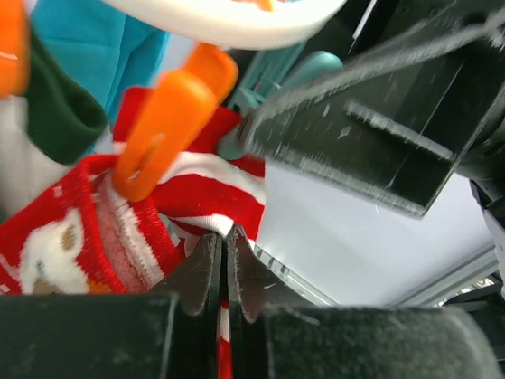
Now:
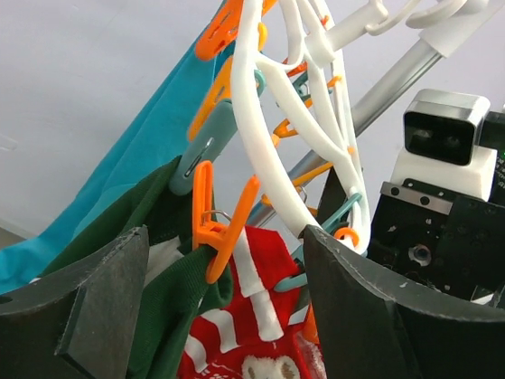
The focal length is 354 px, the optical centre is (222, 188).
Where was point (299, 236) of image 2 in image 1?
moved
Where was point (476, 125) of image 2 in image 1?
moved
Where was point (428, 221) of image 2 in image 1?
moved
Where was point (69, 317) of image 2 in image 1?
on the gripper
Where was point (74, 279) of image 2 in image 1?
on the gripper
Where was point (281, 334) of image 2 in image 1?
moved
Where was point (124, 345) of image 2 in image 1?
on the gripper
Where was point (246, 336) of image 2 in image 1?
moved
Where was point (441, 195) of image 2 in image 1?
moved
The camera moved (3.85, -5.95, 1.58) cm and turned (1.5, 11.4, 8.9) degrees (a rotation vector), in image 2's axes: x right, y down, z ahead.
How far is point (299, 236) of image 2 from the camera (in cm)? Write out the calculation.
Same point in image 1: it moved, so can't triangulate
Depth by eye ≈ 15.1 cm
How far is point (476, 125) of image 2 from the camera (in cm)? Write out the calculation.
Same point in image 1: it moved, so can't triangulate
Depth by eye ≈ 20.1 cm
